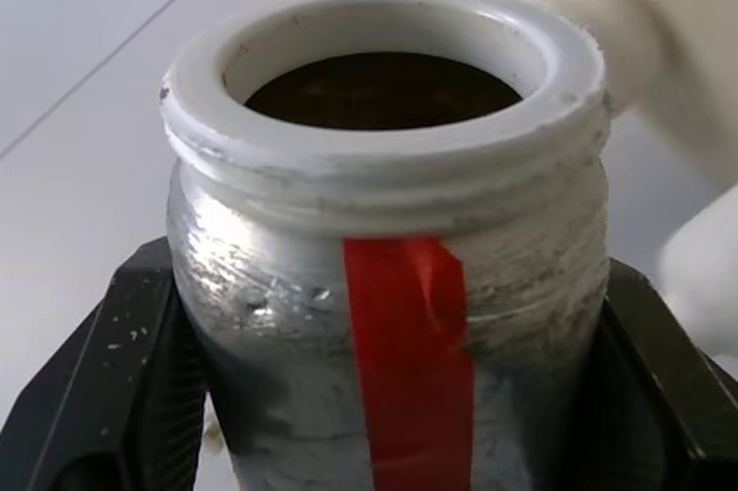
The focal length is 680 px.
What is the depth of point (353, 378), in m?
0.06
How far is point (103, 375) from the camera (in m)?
0.06
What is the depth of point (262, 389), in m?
0.07
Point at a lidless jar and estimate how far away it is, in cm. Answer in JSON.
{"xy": [386, 298], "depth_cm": 5.7}
